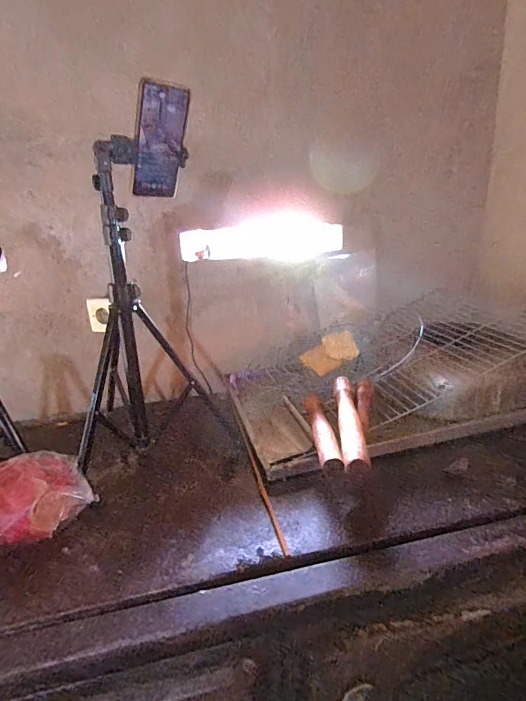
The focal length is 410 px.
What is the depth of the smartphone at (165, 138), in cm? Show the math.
Edges: (165, 82), (158, 198)
Physical span parallel to the image plane ~ 17.6 cm
Apparent span = sqrt((165 - 158)**2 + (198 - 82)**2) = 116 px
Depth = focal length * physical span / apparent span = 410 * 17.6 / 116 = 62.2 cm
